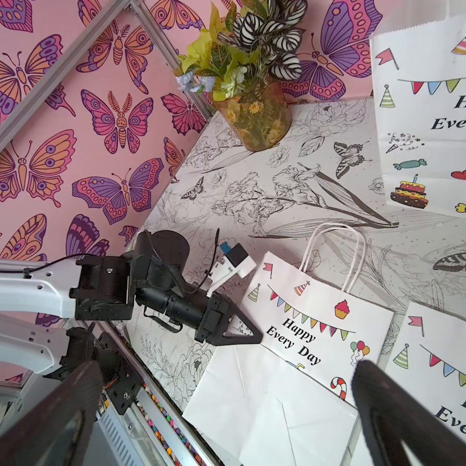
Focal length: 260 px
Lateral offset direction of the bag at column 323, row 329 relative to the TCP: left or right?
right
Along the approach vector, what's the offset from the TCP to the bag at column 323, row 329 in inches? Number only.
9.2
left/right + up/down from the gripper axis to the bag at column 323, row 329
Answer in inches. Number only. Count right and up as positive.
[5.8, -8.6]
